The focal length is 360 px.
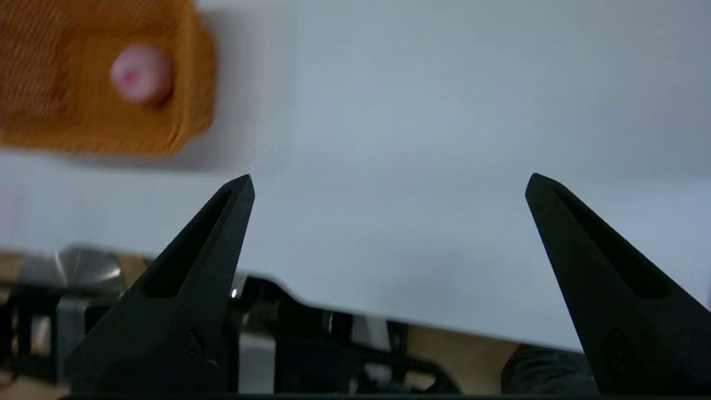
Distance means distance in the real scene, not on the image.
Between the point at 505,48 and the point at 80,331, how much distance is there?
0.673 metres

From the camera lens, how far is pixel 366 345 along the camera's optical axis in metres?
0.432

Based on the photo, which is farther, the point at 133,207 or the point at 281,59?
the point at 133,207

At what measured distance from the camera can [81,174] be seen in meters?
0.523

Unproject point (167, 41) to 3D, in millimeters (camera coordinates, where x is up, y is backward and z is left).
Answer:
(213, -472, 250)

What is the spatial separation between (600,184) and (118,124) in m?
0.585

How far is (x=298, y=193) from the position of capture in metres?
0.439

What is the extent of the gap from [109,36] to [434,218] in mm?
498

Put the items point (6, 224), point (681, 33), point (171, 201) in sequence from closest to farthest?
point (681, 33) → point (171, 201) → point (6, 224)

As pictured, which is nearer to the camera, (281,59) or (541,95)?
(541,95)

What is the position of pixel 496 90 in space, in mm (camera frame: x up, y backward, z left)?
(120, -382, -150)

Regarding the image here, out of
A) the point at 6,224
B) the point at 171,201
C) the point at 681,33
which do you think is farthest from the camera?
the point at 6,224

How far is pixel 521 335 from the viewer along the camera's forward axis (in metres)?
0.378

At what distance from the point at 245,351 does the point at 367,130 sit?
0.311 meters

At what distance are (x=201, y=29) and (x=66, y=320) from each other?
45.9cm

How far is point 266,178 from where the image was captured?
0.449m

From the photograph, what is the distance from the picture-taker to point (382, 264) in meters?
0.414

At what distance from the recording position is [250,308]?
0.455m

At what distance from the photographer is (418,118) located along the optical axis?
1.321 feet

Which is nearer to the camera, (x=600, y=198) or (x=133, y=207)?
(x=600, y=198)

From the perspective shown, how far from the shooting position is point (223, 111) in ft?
1.519

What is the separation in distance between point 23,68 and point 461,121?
21.41 inches

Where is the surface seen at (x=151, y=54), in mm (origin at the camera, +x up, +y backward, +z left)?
(179, -431, 248)
